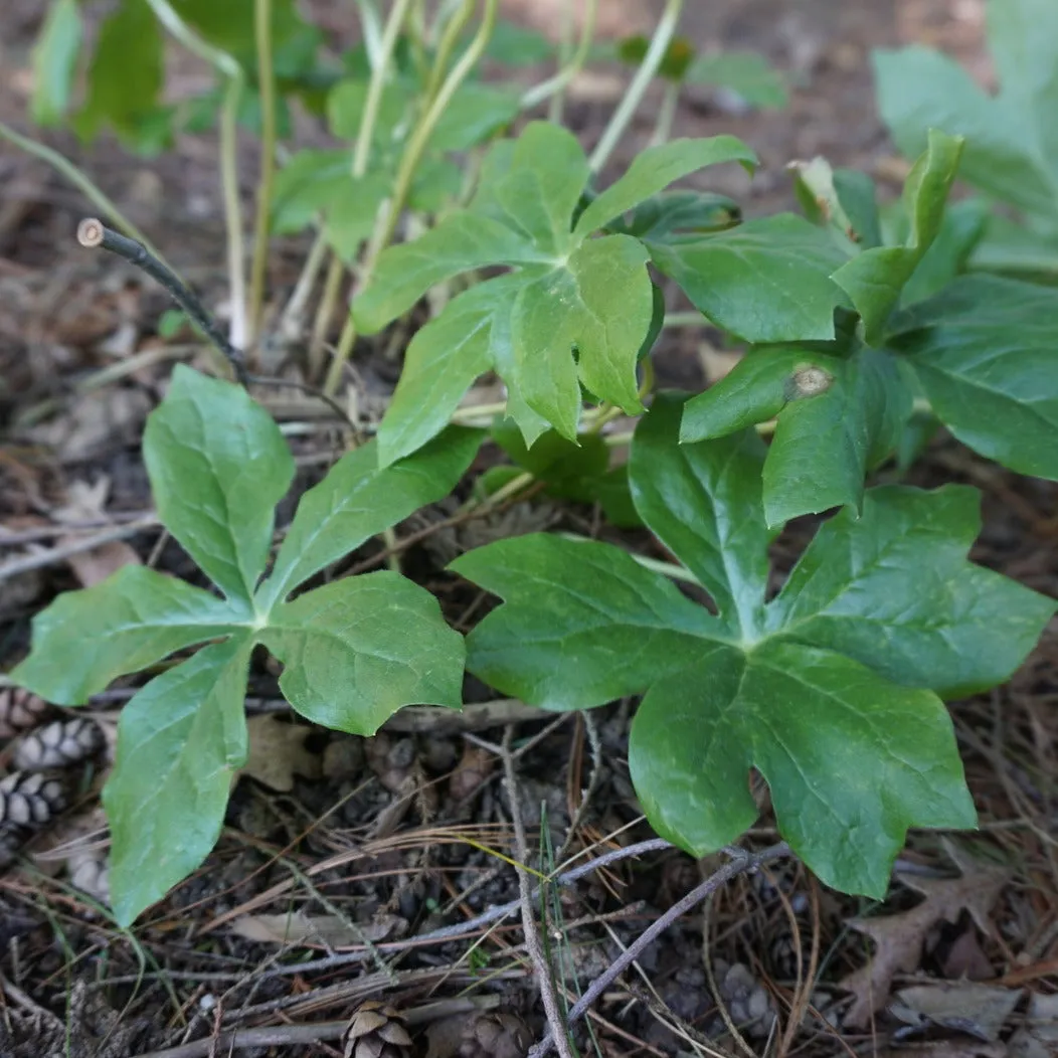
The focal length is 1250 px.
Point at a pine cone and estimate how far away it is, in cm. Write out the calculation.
Pixel: (58, 745)
Endpoints: (15, 757), (102, 731)
Size in the image = √((102 - 15)² + (757 - 731)²) = 91 px
Physical size ≈ 4.1 cm
Distance from the camera = focal length × physical size / size in the image = 1250 × 4.1 / 91 = 56.3 cm
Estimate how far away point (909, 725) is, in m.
0.473
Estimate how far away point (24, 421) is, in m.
0.715
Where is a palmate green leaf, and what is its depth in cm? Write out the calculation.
Pixel: (766, 657)
Endpoints: (457, 568), (999, 678)
Size in the image = √((999 - 457)² + (678 - 568)²) = 553 px
Physical size ≈ 22.3 cm
Distance from the camera = focal length × physical size / size in the image = 1250 × 22.3 / 553 = 50.4 cm
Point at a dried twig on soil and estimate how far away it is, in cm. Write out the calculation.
Pixel: (166, 279)
Endpoints: (87, 217), (244, 363)
Size in the image = √((244 - 87)² + (363 - 217)²) = 214 px
Physical size ≈ 8.9 cm
Distance from the camera = focal length × physical size / size in the image = 1250 × 8.9 / 214 = 52.0 cm
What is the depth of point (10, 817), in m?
0.541
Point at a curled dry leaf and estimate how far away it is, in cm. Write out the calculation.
Pixel: (915, 929)
Endpoints: (846, 1014), (994, 866)
Size in the image = √((994 - 846)² + (1014 - 866)²) = 209 px
Physical size ≈ 8.7 cm
Distance from the camera = focal length × physical size / size in the image = 1250 × 8.7 / 209 = 52.0 cm
